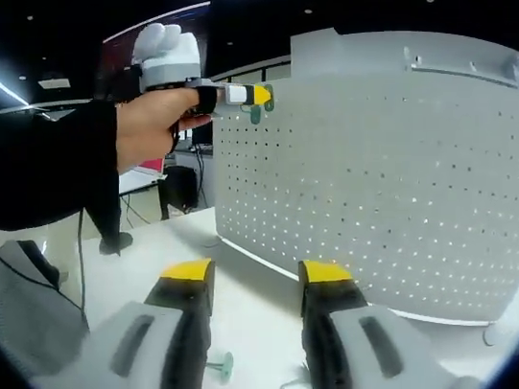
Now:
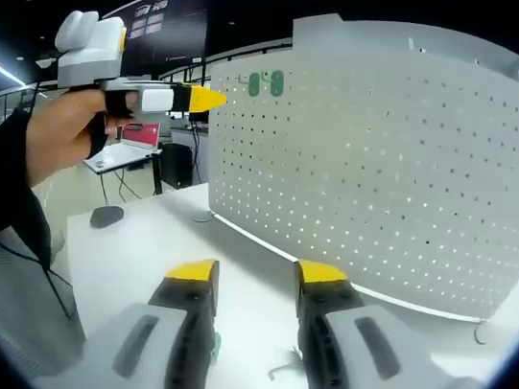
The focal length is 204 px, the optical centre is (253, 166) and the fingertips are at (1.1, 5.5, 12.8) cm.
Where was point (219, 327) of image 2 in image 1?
[230, 347]
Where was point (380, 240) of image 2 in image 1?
[383, 258]
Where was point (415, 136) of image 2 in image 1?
[414, 156]
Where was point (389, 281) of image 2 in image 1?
[394, 295]
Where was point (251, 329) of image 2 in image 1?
[260, 347]
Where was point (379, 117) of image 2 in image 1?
[377, 140]
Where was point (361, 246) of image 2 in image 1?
[365, 265]
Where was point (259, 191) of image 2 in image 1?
[265, 216]
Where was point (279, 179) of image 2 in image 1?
[284, 205]
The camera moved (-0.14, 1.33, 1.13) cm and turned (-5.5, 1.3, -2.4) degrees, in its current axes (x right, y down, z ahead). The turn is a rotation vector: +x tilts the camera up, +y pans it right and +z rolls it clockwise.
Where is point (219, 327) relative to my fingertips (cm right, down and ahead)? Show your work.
Match in image 1: (230, 347)
Lens distortion: too large to triangulate
Depth by eye ≈ 20.4 cm
Right of the camera ≈ -4.5 cm
Down from the camera ≈ 21.5 cm
From the fingertips = (right, down, depth) − fingertips = (-4.5, 21.5, 20.4) − (1.1, 5.5, 12.8) = (-5.6, 16.0, 7.6) cm
Between the fingers? no
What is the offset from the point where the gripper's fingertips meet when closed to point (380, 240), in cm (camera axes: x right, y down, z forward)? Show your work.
Match in image 1: (383, 258)
Lens distortion: too large to triangulate
Depth by eye ≈ 23.7 cm
Right of the camera ≈ 18.2 cm
Down from the camera ≈ 10.8 cm
From the fingertips = (right, down, depth) − fingertips = (18.2, 10.8, 23.7) − (1.1, 5.5, 12.8) = (17.1, 5.3, 10.9) cm
Between the fingers? no
